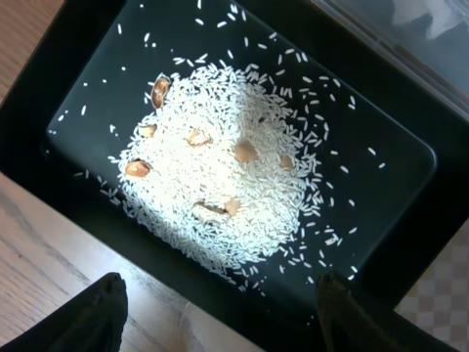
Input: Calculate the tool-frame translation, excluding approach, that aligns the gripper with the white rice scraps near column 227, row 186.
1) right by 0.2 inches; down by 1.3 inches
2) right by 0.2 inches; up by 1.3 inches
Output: 1
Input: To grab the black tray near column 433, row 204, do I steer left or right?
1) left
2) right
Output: 2
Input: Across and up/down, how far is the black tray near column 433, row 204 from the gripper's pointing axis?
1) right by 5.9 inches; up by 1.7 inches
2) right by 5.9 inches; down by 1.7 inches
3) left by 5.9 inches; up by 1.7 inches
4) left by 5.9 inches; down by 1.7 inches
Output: 2
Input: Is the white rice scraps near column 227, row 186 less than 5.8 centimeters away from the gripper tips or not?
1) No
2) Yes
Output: 1
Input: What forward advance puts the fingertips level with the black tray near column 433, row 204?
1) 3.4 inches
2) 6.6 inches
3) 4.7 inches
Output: 3
